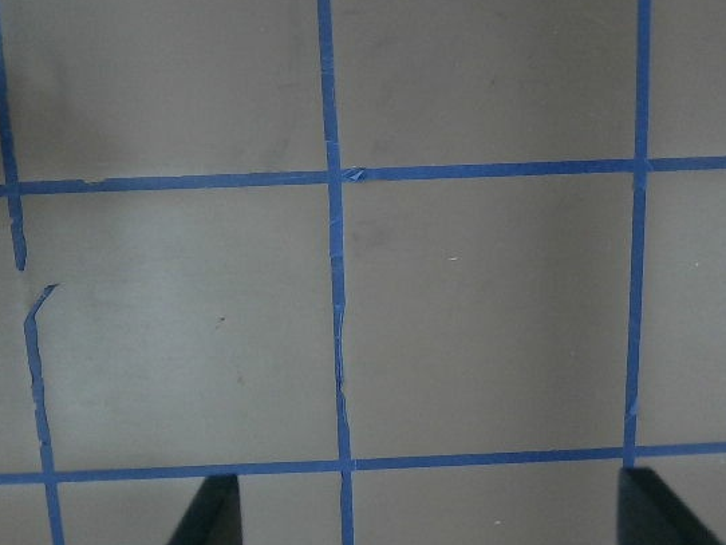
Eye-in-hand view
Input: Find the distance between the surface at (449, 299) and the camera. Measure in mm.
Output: 503 mm
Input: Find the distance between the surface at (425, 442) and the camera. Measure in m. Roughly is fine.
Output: 0.53 m
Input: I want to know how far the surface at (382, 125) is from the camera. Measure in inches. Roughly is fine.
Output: 19 in
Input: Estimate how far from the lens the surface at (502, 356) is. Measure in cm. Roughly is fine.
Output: 51 cm
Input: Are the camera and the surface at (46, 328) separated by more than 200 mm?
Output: Yep
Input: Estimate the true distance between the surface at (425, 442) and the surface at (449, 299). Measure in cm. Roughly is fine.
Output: 13 cm
